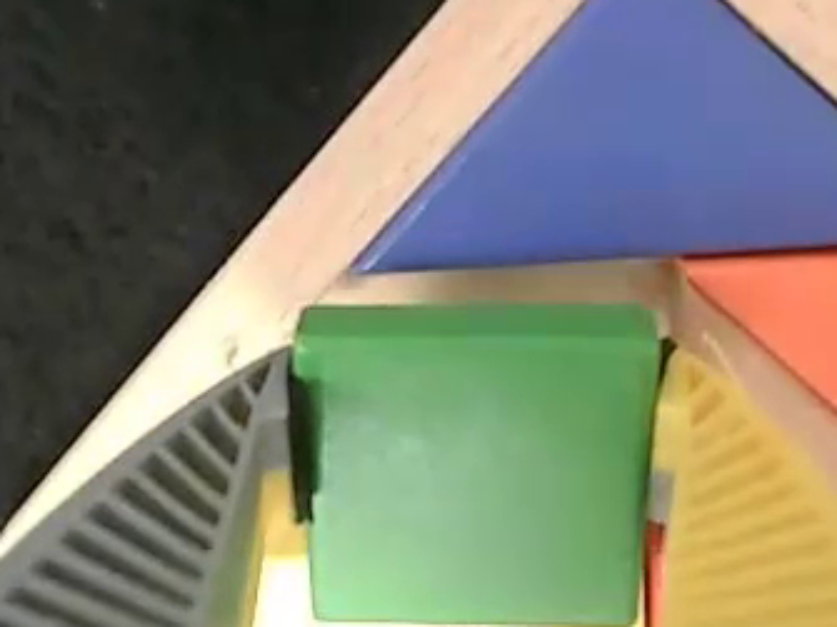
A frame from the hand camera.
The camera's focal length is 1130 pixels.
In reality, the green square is 35 millimeters wide.
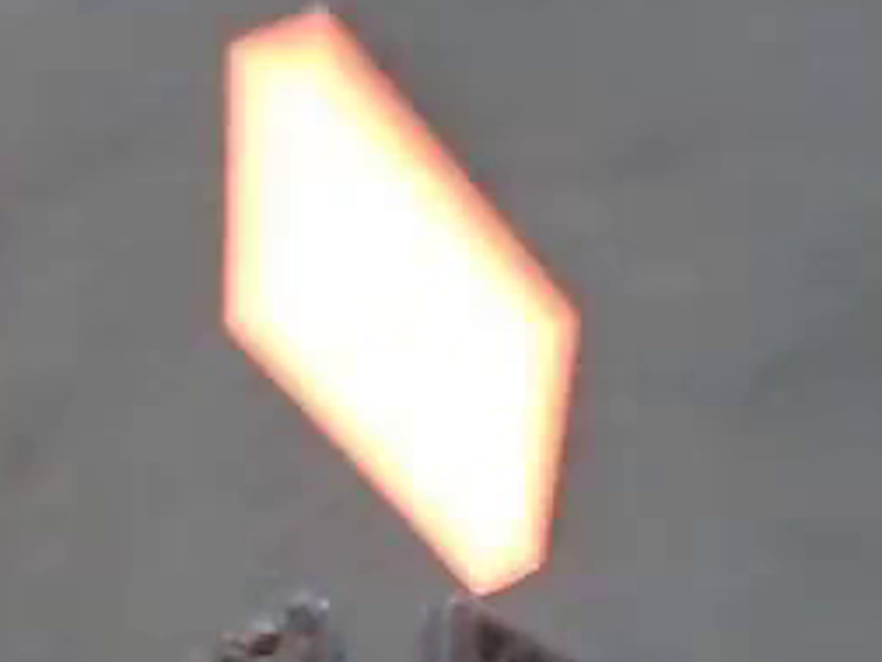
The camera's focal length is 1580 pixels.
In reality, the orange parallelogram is 35 millimeters wide.
